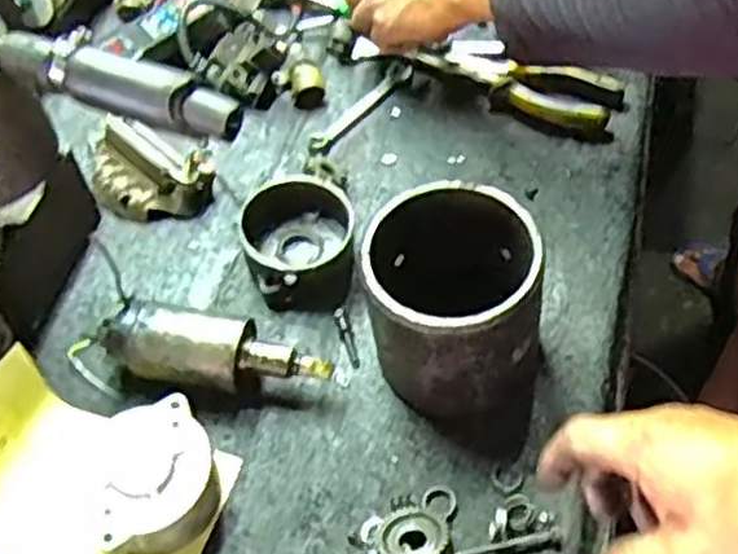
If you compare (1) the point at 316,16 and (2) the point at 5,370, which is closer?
(2) the point at 5,370

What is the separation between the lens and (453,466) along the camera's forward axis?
1.842 ft

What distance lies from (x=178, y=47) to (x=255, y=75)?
0.07 metres

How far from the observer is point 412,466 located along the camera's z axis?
1.851 feet

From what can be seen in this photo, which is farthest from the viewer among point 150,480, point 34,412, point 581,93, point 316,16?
point 316,16

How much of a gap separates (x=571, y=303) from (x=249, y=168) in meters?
0.28

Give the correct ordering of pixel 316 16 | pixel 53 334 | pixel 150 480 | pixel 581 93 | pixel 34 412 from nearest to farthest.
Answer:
pixel 150 480 → pixel 34 412 → pixel 53 334 → pixel 581 93 → pixel 316 16

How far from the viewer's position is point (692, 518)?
0.39 m

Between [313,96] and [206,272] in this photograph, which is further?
[313,96]

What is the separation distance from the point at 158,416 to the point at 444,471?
0.18m

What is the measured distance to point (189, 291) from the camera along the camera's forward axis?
654 mm

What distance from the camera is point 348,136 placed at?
2.446 ft

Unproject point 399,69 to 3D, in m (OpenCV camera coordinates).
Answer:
(0.027, -0.185, 0.789)

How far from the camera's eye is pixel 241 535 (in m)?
0.55

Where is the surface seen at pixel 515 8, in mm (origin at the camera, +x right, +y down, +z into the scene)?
(103, -187, 613)

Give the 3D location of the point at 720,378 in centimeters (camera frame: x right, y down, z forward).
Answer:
(43.7, 12.7, 107.0)

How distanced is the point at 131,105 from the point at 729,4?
1.097 ft

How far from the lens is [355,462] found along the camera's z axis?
0.57 m

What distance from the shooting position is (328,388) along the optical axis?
601 mm

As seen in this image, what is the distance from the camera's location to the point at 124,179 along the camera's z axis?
704mm

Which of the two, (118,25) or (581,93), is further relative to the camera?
(118,25)

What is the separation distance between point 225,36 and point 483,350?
413 mm

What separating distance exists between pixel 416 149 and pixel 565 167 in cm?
12.3
